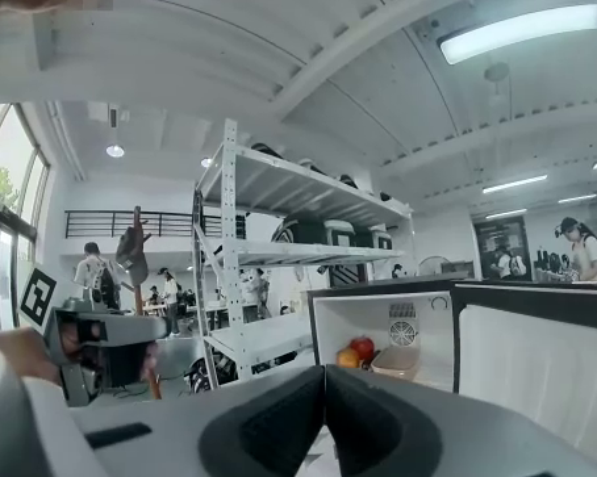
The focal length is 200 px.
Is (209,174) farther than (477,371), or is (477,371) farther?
(209,174)

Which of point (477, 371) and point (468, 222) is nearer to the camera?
point (477, 371)

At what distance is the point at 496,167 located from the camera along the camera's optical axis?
239.5 centimetres

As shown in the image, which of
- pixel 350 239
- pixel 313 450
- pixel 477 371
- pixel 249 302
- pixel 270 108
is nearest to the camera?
pixel 477 371

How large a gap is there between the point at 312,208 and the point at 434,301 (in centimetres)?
126.3

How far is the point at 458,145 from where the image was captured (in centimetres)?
203.6

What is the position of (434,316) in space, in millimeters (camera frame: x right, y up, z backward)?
(394, -218, -466)

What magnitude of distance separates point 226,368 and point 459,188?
4909 mm

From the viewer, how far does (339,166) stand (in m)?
2.525

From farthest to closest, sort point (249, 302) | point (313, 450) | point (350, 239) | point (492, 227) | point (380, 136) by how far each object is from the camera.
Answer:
1. point (492, 227)
2. point (249, 302)
3. point (380, 136)
4. point (350, 239)
5. point (313, 450)

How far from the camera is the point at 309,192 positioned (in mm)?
1320

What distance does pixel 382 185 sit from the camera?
322.9 cm

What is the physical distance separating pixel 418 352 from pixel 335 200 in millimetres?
1214

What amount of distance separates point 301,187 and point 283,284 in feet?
13.611

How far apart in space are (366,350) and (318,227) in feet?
2.796

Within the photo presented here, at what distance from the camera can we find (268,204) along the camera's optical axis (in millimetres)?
1472

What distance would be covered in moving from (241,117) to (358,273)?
14.471 ft

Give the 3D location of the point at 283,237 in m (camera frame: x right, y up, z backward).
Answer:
(-0.092, 0.009, -1.214)

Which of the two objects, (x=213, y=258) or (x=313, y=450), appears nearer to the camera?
(x=313, y=450)

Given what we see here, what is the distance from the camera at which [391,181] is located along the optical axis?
3.212 m

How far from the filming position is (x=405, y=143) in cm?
232.7

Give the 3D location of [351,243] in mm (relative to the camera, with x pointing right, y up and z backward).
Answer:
(410, -36, -1501)

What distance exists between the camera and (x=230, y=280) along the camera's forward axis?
0.694 meters
